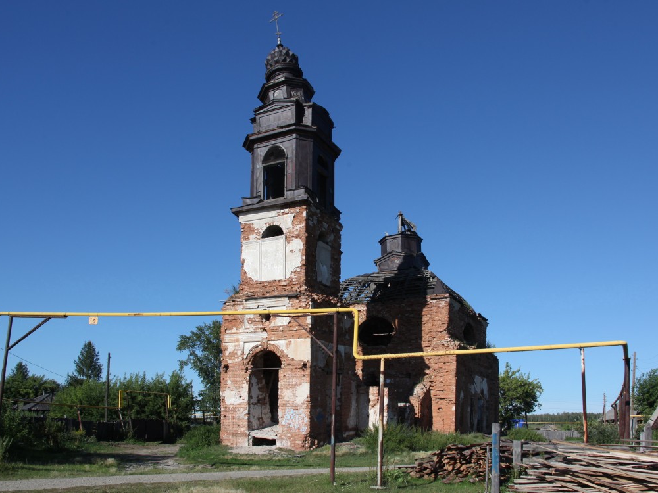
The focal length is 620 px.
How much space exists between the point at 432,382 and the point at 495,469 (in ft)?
48.3

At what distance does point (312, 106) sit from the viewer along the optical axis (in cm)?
2419

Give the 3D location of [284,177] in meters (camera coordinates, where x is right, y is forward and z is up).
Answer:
(-1.76, 24.66, 2.75)

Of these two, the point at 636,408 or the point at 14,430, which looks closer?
the point at 14,430

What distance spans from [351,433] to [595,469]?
12.7m

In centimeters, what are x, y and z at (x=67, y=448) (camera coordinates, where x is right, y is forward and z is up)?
(-882, 2103, -682)

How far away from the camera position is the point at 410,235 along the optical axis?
35180mm

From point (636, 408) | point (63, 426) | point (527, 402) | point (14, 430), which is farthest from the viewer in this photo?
point (527, 402)

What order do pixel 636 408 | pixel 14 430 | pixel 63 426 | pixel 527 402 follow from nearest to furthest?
pixel 14 430 < pixel 63 426 < pixel 636 408 < pixel 527 402

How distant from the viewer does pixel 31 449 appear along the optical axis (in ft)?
62.9

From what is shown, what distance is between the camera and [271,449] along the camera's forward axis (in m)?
20.2

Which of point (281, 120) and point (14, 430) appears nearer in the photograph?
point (14, 430)

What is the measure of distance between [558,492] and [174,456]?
13.6 metres

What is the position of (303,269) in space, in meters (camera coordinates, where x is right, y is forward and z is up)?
(-0.92, 22.03, -0.80)

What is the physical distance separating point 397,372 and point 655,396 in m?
20.7

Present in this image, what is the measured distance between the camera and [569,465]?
1103cm

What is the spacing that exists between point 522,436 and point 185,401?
17.2 metres

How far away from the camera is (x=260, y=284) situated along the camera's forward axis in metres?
22.7

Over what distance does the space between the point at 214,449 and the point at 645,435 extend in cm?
1306

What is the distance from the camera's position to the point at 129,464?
17728 mm

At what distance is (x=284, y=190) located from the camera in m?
24.3

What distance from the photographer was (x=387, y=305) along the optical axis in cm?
2817

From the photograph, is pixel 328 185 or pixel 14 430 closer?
pixel 14 430
